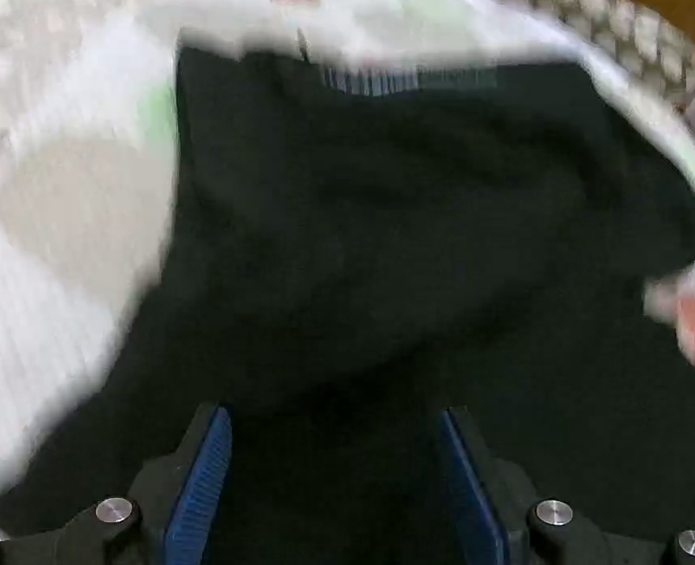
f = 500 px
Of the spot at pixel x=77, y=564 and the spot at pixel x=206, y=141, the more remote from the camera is the spot at pixel x=206, y=141.
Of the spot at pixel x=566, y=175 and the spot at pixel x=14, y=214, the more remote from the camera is the spot at pixel x=566, y=175.
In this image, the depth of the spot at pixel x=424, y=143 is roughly 24.7 centimetres.
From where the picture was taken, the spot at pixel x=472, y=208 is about 22.7 centimetres away.
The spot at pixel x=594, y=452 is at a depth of 18.5 centimetres.
